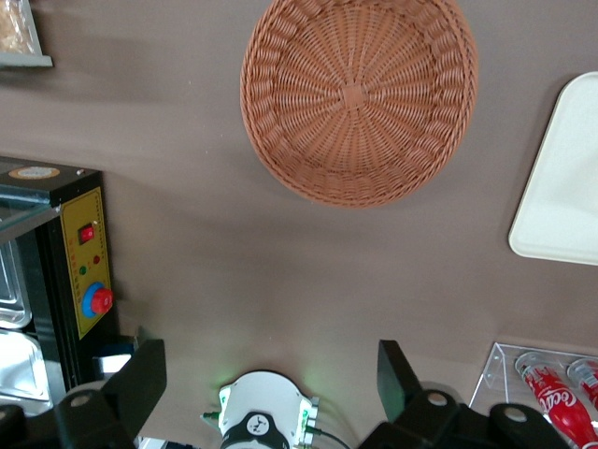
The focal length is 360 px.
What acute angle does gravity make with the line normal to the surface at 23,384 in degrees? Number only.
2
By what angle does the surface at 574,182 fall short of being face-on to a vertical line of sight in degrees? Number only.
1
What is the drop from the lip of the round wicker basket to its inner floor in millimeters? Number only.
49
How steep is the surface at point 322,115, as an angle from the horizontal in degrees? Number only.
1
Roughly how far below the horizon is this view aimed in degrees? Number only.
67
